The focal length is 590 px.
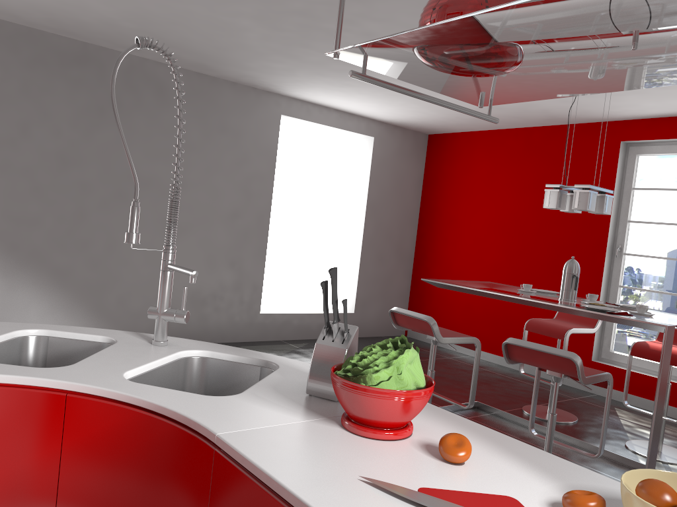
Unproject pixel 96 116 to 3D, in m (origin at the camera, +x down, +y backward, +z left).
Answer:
(-1.17, -4.99, 2.06)

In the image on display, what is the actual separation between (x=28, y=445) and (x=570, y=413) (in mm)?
4339

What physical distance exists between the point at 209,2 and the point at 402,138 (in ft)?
12.8

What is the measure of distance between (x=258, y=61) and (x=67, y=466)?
4080 mm

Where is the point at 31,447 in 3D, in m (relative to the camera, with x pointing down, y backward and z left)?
(0.45, -1.37, 0.72)

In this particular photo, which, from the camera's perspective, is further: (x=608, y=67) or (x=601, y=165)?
(x=601, y=165)

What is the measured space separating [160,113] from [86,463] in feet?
14.7

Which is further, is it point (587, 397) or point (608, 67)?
point (587, 397)

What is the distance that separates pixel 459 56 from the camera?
1.01m

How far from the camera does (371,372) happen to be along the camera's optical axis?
1.21 m

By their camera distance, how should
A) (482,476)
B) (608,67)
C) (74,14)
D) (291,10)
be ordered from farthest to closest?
(74,14) > (291,10) > (482,476) > (608,67)

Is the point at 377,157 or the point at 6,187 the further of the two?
the point at 377,157

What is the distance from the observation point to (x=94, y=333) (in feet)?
6.20

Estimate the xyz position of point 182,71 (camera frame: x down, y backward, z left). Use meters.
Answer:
(-1.68, -5.41, 1.44)

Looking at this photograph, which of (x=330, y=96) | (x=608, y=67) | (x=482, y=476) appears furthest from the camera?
(x=330, y=96)

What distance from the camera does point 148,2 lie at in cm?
375

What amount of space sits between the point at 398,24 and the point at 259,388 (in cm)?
285

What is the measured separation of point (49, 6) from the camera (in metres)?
4.07

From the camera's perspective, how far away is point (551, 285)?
19.7ft

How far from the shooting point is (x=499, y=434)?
4.37 ft

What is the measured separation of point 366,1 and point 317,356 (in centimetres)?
253

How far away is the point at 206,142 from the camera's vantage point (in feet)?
18.5

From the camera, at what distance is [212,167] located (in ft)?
18.7
